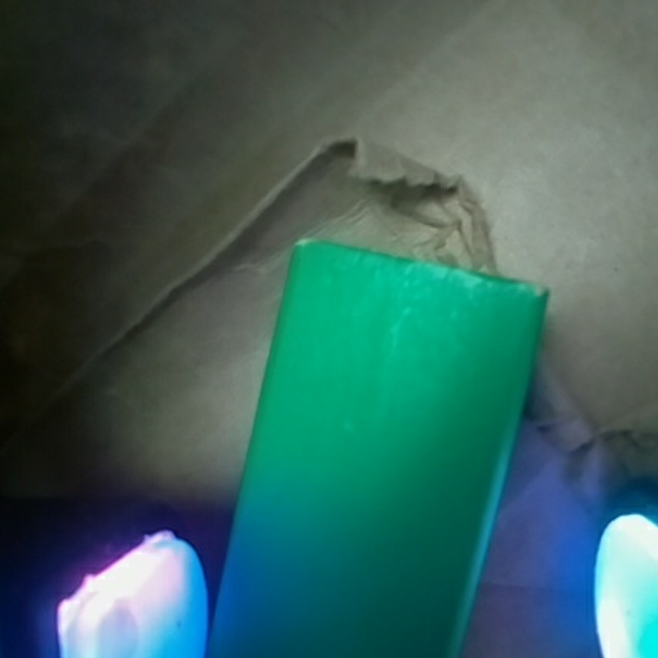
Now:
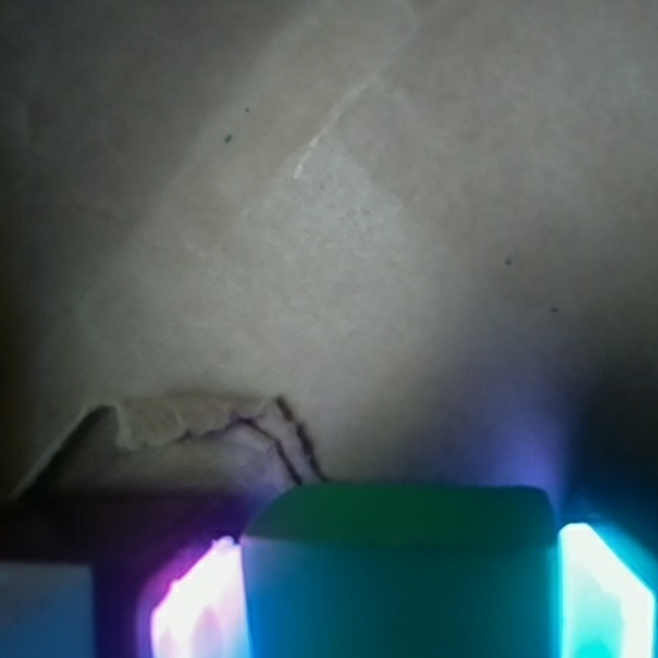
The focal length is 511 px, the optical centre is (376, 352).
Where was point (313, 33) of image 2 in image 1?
out of view
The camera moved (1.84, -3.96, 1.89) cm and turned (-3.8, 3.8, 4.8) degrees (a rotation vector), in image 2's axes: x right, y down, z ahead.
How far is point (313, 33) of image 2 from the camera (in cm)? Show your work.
In image 1: out of view, so can't triangulate
Depth by eye ≈ 6.1 cm
